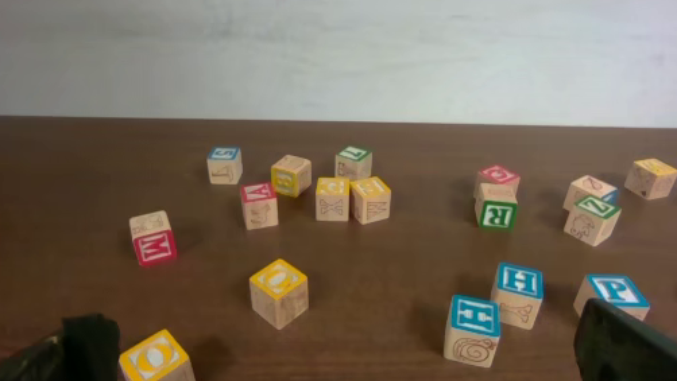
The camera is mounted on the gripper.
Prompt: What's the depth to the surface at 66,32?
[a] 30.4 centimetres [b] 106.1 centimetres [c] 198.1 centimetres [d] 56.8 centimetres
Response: [d]

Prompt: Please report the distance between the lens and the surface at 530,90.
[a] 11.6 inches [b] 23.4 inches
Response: [b]

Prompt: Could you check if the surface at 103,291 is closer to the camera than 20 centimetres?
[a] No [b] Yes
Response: [a]

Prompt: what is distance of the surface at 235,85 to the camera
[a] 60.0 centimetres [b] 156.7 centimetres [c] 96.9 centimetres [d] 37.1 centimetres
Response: [a]

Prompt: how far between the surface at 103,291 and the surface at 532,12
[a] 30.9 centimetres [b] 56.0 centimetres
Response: [b]

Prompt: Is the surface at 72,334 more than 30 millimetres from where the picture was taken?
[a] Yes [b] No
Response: [a]

